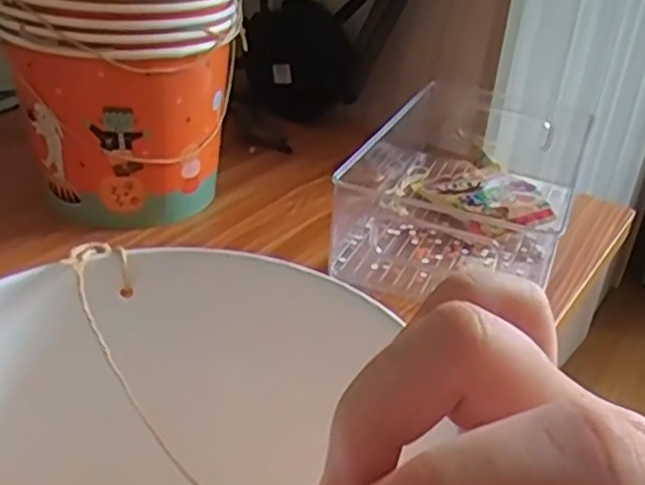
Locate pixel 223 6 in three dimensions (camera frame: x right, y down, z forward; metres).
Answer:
(-0.067, -0.160, 0.511)

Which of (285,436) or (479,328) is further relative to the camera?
(285,436)

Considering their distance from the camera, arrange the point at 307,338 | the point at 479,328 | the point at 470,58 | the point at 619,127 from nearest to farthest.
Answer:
the point at 479,328
the point at 307,338
the point at 470,58
the point at 619,127

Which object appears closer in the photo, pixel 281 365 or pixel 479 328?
pixel 479 328

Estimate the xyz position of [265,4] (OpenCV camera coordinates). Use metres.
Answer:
(-0.054, -0.228, 0.720)

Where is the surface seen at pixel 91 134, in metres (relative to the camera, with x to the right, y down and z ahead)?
(-0.154, -0.072, 0.502)

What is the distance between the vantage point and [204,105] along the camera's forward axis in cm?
53.0

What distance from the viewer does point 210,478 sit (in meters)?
0.281

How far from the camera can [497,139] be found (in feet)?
2.282

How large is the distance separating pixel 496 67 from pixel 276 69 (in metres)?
0.217

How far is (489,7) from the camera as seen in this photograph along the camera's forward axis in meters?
0.624

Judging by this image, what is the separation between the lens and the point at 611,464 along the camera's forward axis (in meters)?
0.095

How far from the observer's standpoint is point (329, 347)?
268 millimetres

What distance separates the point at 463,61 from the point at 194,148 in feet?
0.884

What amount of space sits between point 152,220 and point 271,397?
11.96 inches

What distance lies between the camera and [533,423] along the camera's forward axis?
0.102 metres

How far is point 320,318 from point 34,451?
0.120m

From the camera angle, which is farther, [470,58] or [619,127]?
[619,127]

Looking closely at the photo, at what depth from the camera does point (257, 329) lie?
0.890 feet

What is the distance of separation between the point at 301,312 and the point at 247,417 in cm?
5.0

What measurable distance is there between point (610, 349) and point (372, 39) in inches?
49.97

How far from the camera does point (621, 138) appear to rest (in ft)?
3.538

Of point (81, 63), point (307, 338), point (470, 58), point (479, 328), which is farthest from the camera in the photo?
point (470, 58)
